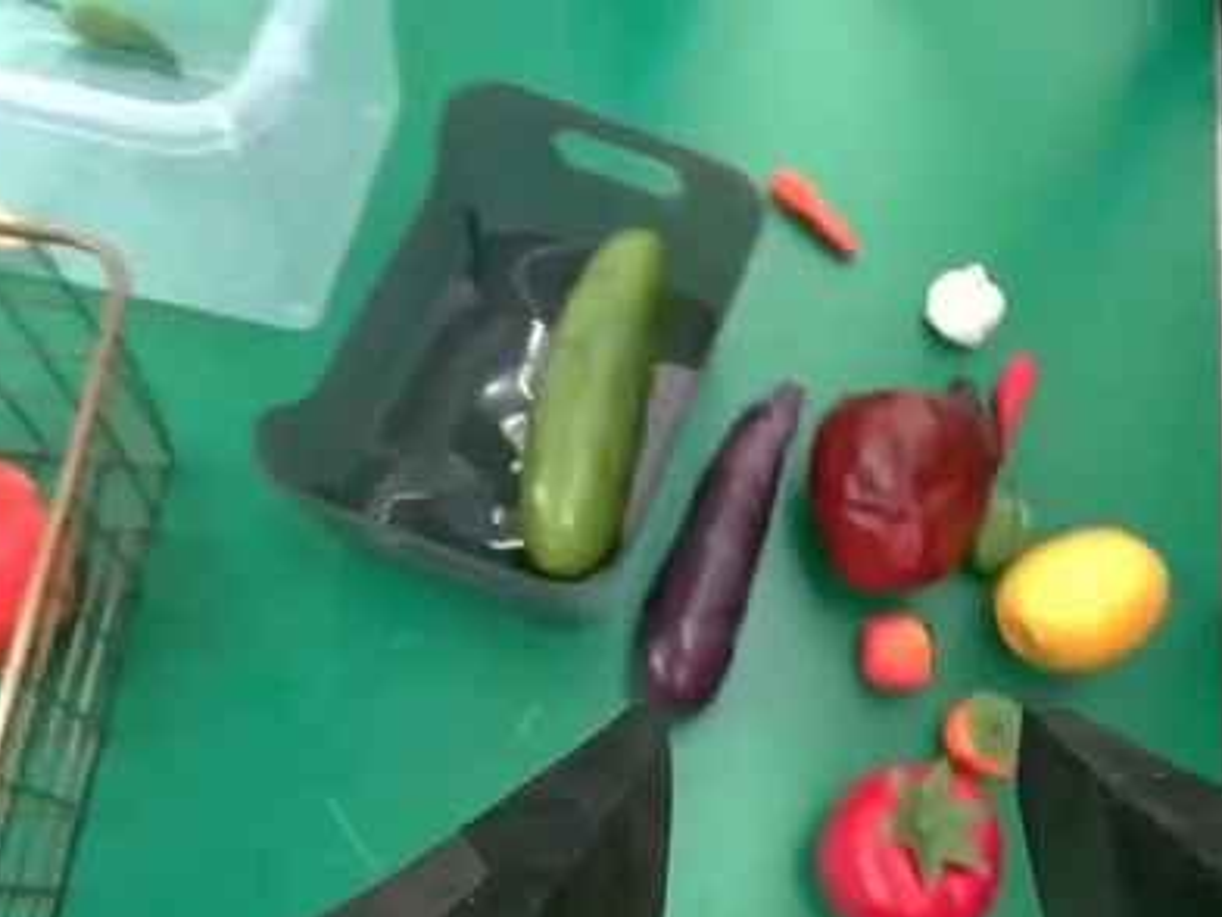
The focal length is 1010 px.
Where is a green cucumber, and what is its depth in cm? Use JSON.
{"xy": [593, 388], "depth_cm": 41.1}
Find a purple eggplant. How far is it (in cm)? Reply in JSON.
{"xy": [696, 609], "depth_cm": 39.5}
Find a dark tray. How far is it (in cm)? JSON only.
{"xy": [391, 450], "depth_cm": 43.5}
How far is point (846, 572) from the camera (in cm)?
41.5
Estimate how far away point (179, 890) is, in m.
0.373
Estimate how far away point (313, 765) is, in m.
0.393
